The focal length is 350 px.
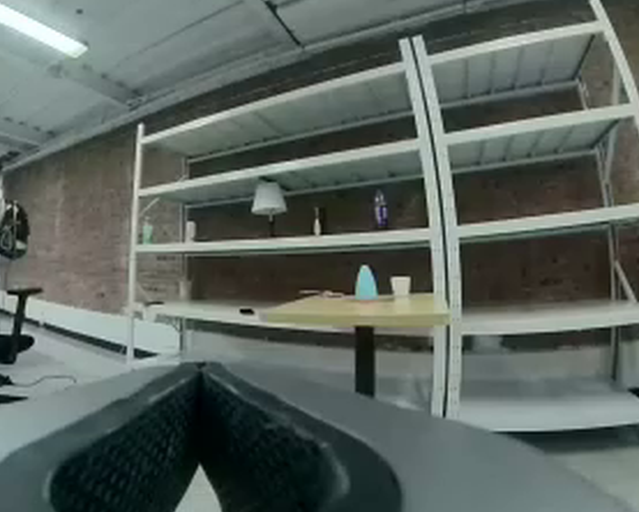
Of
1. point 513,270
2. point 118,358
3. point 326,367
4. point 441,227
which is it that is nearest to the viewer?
point 441,227

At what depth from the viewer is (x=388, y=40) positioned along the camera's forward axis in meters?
2.339

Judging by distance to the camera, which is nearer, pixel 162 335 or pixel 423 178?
pixel 423 178

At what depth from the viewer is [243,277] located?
8.789 ft

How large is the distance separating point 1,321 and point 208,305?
11.828 ft

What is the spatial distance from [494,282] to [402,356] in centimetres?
69.3

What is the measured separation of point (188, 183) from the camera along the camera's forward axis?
208.2 centimetres

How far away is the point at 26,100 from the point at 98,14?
1.993 metres

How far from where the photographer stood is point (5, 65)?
2.143 m

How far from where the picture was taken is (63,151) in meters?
3.633

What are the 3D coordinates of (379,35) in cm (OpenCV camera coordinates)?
(51.8, -155.2, 230.4)

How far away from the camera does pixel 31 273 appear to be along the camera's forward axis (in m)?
3.759

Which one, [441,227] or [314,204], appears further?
[314,204]

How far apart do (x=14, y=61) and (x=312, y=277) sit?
313.7cm

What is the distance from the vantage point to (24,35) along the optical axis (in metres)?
1.892

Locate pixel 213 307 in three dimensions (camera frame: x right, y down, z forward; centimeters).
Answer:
(-66.4, 34.9, 219.4)

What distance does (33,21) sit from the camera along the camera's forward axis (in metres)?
1.376

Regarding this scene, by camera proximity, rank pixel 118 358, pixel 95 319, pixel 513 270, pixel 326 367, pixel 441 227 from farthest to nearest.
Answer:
pixel 95 319 → pixel 118 358 → pixel 326 367 → pixel 513 270 → pixel 441 227

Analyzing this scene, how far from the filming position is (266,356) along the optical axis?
8.587 ft

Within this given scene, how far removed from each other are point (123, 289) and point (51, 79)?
2.400 m

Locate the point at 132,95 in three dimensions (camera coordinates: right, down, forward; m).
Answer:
(-1.983, -1.753, 3.167)

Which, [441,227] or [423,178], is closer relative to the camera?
[441,227]

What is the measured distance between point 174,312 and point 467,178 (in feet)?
6.535
